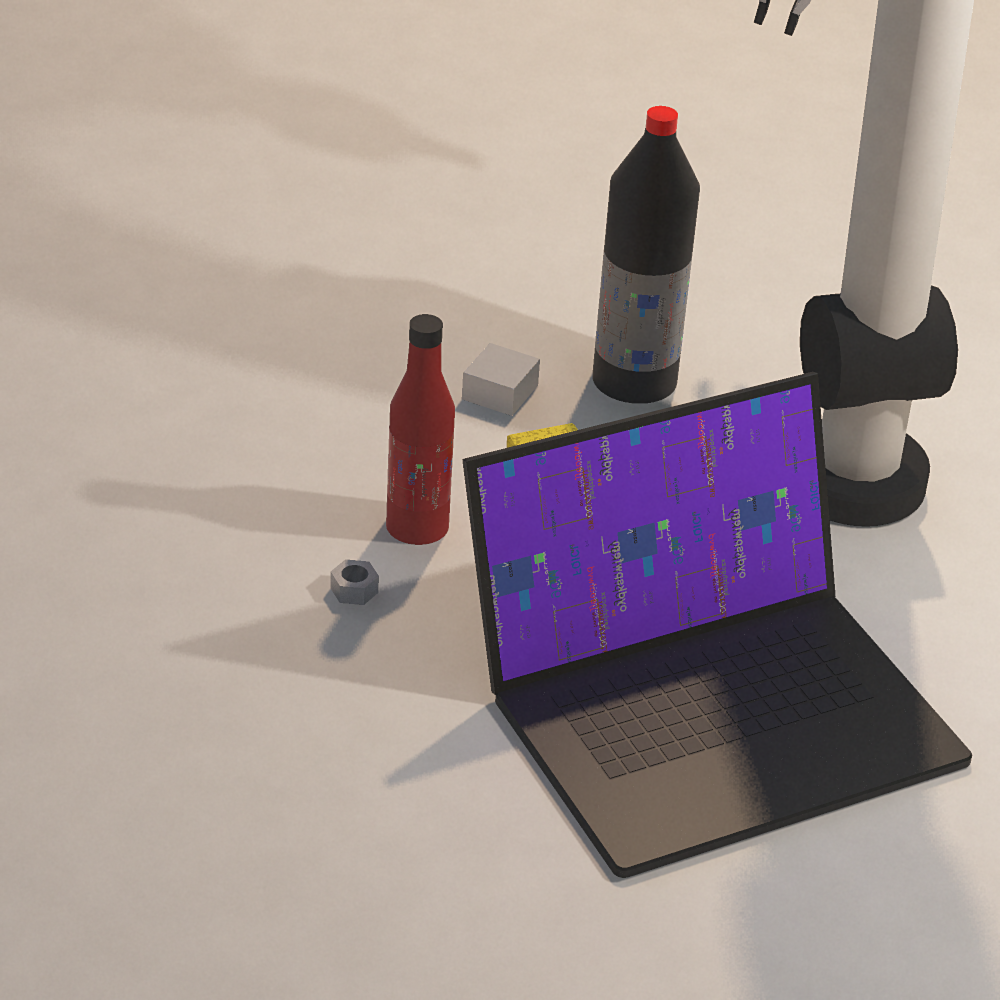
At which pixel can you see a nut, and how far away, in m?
[354, 582], 2.344 m

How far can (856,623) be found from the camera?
2.350m

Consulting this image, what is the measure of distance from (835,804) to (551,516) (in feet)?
1.131

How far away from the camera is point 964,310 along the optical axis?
279.0 cm

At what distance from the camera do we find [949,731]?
2.242 meters

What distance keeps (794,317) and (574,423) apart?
31.9 cm

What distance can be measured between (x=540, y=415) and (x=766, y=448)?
352 mm

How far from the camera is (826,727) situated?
2238 mm

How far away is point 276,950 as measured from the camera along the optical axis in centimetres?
201.9

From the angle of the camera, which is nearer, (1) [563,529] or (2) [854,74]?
(1) [563,529]

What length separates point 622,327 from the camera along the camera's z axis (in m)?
2.571

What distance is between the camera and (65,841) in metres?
2.099

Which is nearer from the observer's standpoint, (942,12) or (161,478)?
(942,12)

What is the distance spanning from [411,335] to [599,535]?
0.248 meters

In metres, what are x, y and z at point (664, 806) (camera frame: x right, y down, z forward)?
(0.137, 0.256, 2.151)

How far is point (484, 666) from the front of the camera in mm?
2294

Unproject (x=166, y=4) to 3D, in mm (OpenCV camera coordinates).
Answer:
(-420, -624, 3245)

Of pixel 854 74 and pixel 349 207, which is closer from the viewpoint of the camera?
pixel 349 207
